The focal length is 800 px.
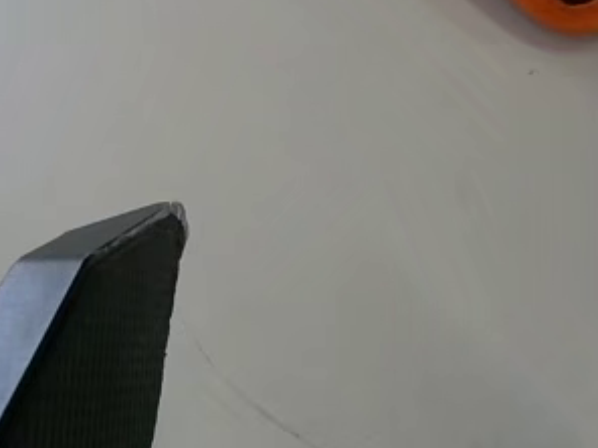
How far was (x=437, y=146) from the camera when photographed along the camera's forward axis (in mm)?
192

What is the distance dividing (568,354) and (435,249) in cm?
3.5

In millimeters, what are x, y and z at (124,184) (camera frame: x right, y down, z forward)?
(-38, -9, 180)

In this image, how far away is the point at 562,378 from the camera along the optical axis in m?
0.16

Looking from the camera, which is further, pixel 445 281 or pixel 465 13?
pixel 465 13

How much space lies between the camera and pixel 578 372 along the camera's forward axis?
0.16 meters

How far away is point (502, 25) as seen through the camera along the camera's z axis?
22.1 centimetres

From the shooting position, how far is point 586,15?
0.713 ft

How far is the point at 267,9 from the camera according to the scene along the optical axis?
0.721ft

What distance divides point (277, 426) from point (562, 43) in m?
0.14

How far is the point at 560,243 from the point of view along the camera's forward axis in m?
0.18

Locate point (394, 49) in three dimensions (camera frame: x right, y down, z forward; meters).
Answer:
(0.026, -0.048, 0.213)

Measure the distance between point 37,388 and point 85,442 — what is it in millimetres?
11

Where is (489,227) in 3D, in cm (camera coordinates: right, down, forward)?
(4.3, 0.1, 17.9)

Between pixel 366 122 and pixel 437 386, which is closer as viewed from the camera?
pixel 437 386

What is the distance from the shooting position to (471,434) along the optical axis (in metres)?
0.15

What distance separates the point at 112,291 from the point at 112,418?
12 mm

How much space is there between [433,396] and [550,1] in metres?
0.13

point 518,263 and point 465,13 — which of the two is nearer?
point 518,263

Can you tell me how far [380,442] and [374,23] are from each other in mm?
120

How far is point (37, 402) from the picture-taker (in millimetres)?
66
